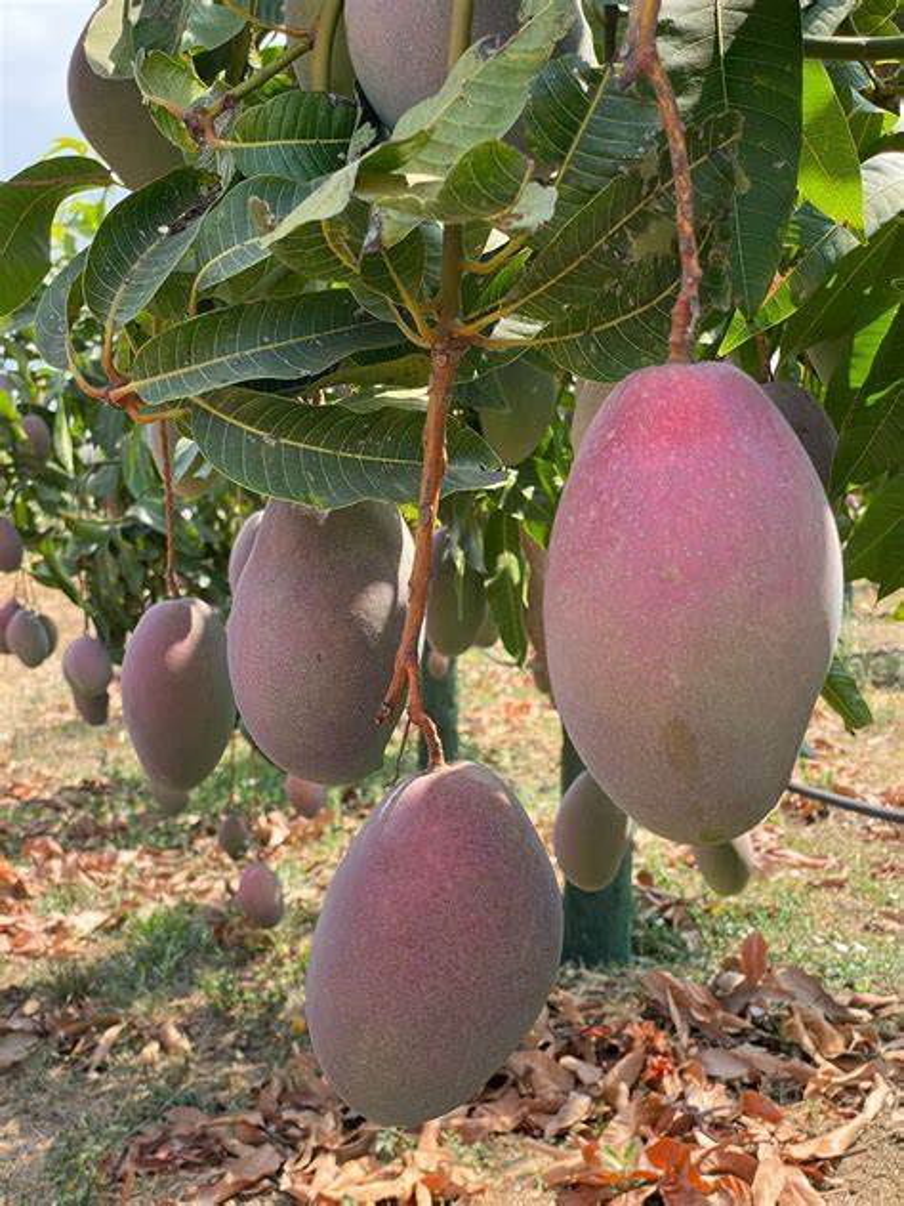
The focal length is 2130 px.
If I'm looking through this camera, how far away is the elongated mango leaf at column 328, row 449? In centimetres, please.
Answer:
80.8 cm
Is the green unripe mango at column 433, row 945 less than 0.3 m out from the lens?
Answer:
no
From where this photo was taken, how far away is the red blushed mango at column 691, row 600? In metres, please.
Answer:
0.630 m
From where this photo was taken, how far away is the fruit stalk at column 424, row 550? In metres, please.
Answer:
0.722 m
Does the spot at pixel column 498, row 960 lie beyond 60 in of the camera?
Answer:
no
